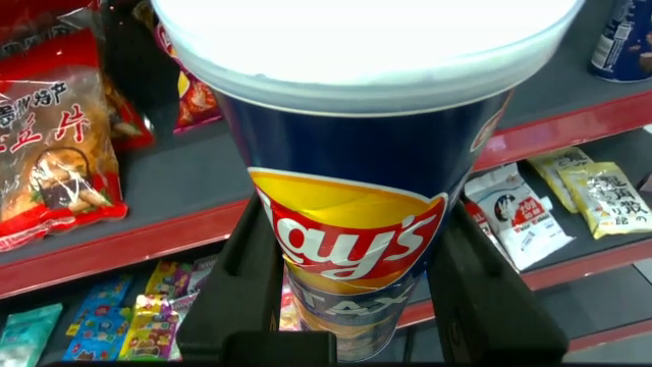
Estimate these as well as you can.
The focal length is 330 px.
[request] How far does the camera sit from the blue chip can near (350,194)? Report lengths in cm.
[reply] 6.0 centimeters
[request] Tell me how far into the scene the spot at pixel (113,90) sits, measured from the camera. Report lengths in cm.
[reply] 48.7 centimeters
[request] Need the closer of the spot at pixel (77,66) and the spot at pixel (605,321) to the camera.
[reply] The spot at pixel (77,66)
